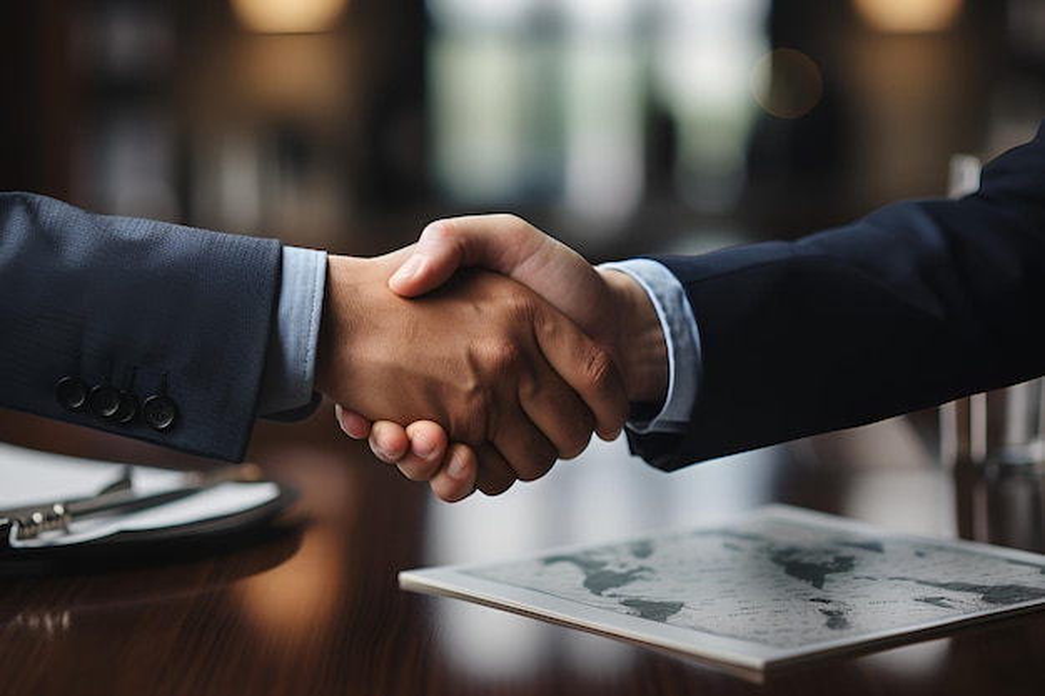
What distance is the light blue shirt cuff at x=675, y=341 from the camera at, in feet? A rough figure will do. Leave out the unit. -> 4
